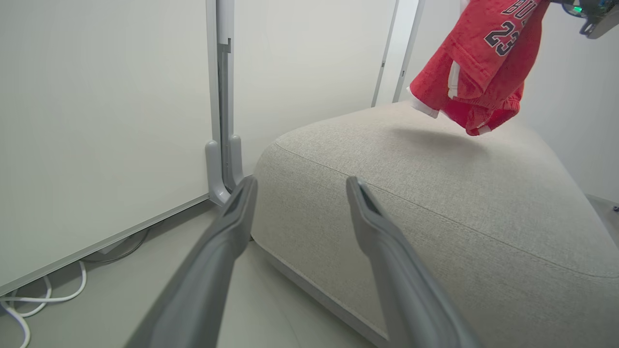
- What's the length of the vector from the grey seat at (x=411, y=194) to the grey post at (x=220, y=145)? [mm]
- 551 mm
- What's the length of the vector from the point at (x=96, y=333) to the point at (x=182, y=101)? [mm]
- 492 mm
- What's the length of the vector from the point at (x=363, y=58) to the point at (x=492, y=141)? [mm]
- 864 mm
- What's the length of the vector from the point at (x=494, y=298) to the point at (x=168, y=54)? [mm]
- 670 mm
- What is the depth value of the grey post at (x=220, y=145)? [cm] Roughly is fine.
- 68 cm
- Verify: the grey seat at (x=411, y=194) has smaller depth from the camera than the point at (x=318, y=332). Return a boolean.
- True
